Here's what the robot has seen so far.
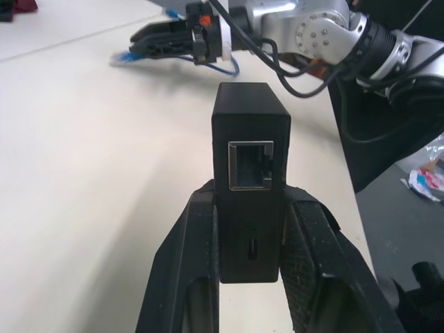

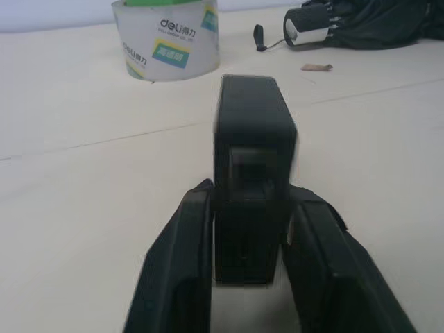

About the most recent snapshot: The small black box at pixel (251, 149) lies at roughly 2.9in from the camera.
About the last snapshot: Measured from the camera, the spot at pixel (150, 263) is 2.4in away.
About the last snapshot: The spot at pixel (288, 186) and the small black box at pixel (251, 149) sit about 0.7in from each other.
